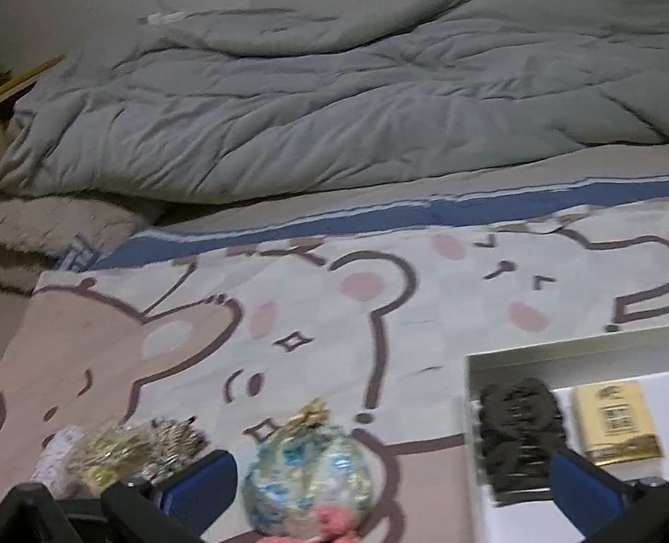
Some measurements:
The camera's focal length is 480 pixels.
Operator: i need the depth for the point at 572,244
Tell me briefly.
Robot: Depth: 48.2 centimetres.
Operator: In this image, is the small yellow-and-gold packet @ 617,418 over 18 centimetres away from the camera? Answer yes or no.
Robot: yes
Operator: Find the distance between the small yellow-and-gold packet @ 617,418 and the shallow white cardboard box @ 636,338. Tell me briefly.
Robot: I'd say 7.3 centimetres.
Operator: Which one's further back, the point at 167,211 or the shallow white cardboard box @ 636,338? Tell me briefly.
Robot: I think the point at 167,211.
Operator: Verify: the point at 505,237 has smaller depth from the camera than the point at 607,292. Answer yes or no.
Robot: no
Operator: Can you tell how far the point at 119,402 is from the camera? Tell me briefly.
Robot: The point at 119,402 sits about 45.8 centimetres away.
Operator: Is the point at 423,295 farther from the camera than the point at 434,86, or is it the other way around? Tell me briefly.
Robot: Looks like the point at 434,86.
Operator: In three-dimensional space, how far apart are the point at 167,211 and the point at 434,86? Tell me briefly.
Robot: It comes to 50.3 centimetres.
